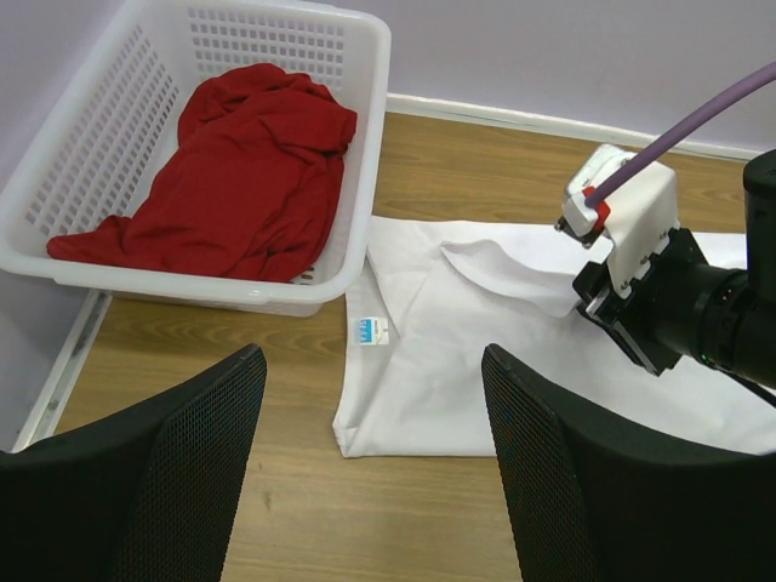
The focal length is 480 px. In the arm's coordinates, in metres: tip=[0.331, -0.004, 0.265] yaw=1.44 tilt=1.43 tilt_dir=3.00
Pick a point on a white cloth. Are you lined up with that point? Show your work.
White cloth: pixel (458, 287)
Going straight down, the gripper lands at: (351, 494)
Error right in the picture ≈ 0.093 m
Error up in the picture ≈ 0.183 m
Picture right, in the arm's axes = (cos(yaw), sin(yaw)) = (cos(1.44), sin(1.44)) = (0.130, 0.991)
Picture up, in the arm's axes = (-sin(yaw), cos(yaw)) = (-0.991, 0.130)
Move = error right × picture right + error up × picture up = 0.093 × (0.130, 0.991) + 0.183 × (-0.991, 0.130) = (-0.169, 0.116) m
New position = tip + move = (0.331, -0.004) + (-0.169, 0.116) = (0.162, 0.112) m
Length of the move = √((-0.169)² + 0.116²) = 0.205 m
Lined up (within 0.02 m)? 0.205 ≥ 0.02, so no
